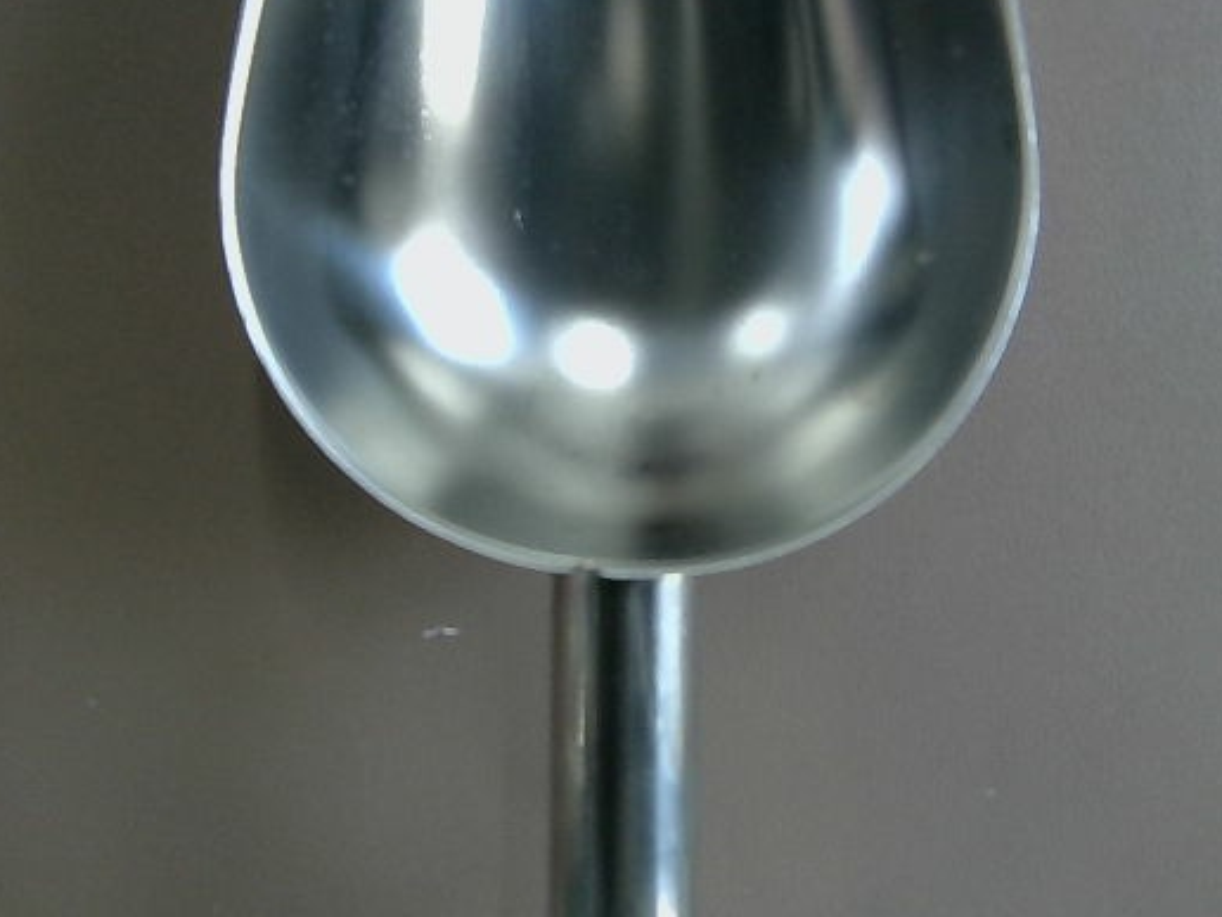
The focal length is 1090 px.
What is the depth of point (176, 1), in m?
0.167
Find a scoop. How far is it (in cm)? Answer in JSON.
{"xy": [631, 183], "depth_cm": 14.2}
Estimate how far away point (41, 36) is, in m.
0.168
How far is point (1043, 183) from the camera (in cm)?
17.3
